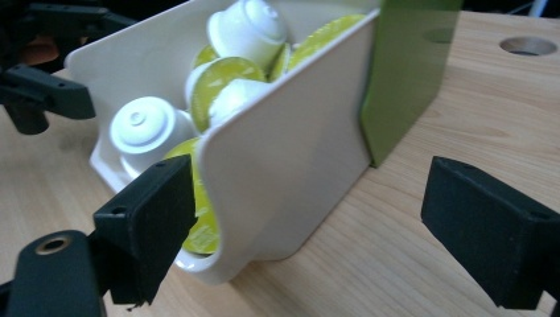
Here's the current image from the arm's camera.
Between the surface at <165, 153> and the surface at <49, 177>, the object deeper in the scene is the surface at <49, 177>.
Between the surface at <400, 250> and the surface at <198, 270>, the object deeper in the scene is the surface at <400, 250>.
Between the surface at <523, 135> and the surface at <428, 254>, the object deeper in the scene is the surface at <523, 135>.
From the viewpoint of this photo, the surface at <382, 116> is 0.178 m away.
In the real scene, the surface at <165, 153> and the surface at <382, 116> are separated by 0.131 m, point to point.
